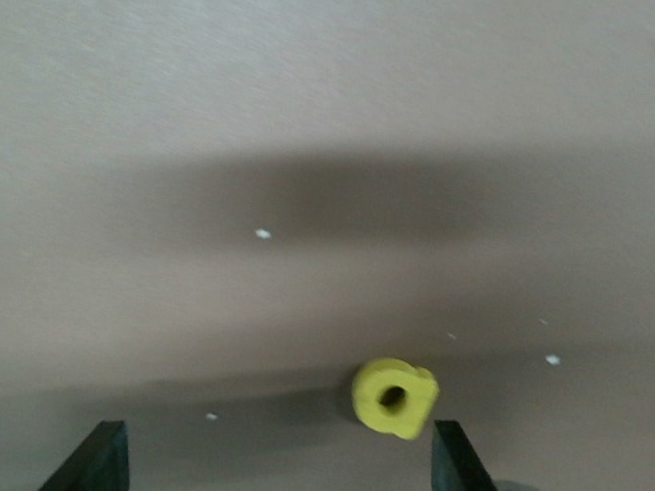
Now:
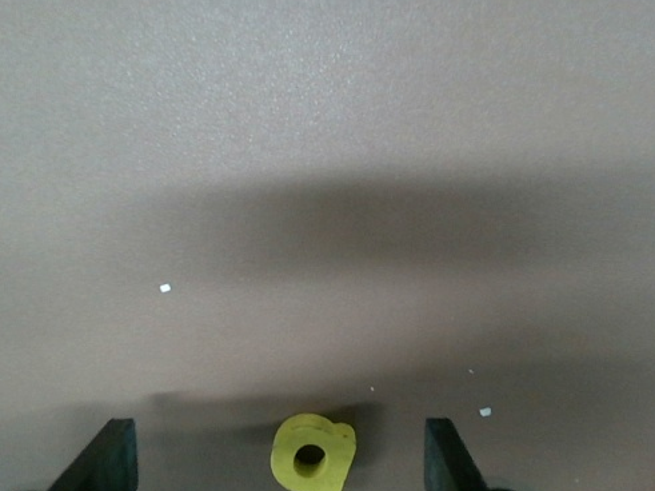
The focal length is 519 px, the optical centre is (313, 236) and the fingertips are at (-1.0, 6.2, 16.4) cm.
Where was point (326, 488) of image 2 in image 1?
[404, 427]
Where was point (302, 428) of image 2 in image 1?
[387, 370]
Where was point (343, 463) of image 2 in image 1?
[422, 403]
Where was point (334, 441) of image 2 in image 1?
[416, 383]
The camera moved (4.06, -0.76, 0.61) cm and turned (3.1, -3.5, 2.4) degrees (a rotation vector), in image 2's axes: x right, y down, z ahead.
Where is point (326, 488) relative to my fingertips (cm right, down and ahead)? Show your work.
Match in image 1: (404, 427)
Lens distortion: small
With the camera's turn undone = (404, 427) rotated by (-3.1, 3.5, -2.4) degrees = (448, 458)
Parallax in x = 448 - 326 = 122 px
Pixels from centre = 448 - 313 = 135 px
Depth = (focal length · move right - pixels from centre · move ahead) / parallax = (519 · 4.06 - 135 · 0.61) / 122 = (2107.14 - 82.35) / 122 = 2024.79 / 122 = 16.6 cm
Right of the camera = (x - centre x) · depth / focal length = (326 - 313) · 16.6 / 519 = 0.4 cm
Down from the camera = (y - centre y) · depth / focal length = (488 - 236) · 16.6 / 519 = 8.1 cm
Offset = (right, down, depth) - fingertips = (0.4, 8.1, 16.6) - (-1.0, 6.2, 16.4) = (1.4, 1.9, 0.2) cm
Would the fingertips close on that exact spot? no
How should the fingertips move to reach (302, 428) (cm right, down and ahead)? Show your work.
Match in image 1: (387, 370)
Lens distortion: small
With the camera's turn undone = (387, 370) rotated by (-3.1, 3.5, -2.4) degrees = (427, 398)
Parallax in x = 427 - 302 = 125 px
Pixels from centre = 427 - 313 = 114 px
Depth = (focal length · move right - pixels from centre · move ahead) / parallax = (519 · 4.06 - 114 · 0.61) / 125 = (2107.14 - 69.54) / 125 = 2037.6 / 125 = 16.3 cm
Right of the camera = (x - centre x) · depth / focal length = (302 - 313) · 16.3 / 519 = -0.3 cm
Down from the camera = (y - centre y) · depth / focal length = (428 - 236) · 16.3 / 519 = 6.0 cm
Offset = (right, down, depth) - fingertips = (-0.3, 6.0, 16.3) - (-1.0, 6.2, 16.4) = (0.7, -0.2, -0.1) cm
Would the fingertips close on that exact spot? yes
